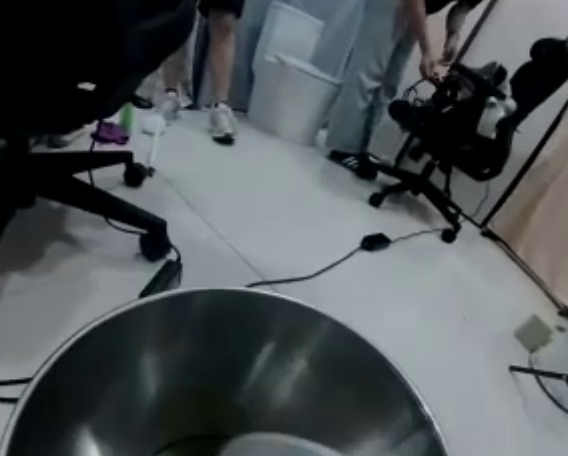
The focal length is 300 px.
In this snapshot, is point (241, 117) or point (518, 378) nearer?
point (518, 378)

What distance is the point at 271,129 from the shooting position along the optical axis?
6.037 feet

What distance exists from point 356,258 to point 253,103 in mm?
1379

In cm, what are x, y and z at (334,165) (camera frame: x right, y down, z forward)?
(26.6, -34.2, 167.9)

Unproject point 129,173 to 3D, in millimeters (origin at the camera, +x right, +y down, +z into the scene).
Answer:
(-437, -168, 862)

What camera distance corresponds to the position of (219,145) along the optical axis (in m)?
1.393

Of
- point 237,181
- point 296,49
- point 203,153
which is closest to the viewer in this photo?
point 237,181

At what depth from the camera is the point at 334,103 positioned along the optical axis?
1707 mm

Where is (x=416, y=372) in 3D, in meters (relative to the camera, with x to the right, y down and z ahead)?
(0.286, 0.301, 0.557)

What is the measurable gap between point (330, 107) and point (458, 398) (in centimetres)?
159.1

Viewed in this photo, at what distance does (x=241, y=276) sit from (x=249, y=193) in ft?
1.441

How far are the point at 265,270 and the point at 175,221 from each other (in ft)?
0.894

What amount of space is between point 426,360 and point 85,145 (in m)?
1.270

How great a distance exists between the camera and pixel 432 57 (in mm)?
1279

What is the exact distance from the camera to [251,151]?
4.739 feet

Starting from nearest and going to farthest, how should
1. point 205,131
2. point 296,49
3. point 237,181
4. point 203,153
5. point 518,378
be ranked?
point 518,378, point 237,181, point 203,153, point 205,131, point 296,49

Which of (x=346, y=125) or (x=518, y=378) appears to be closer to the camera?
(x=518, y=378)

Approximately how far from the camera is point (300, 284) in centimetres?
70.5

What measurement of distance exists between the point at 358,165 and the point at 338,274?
99.9cm

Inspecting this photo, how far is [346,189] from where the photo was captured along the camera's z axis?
1400 mm

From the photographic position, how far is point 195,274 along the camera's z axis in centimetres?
63.4

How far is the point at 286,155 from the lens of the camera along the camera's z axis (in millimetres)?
1552
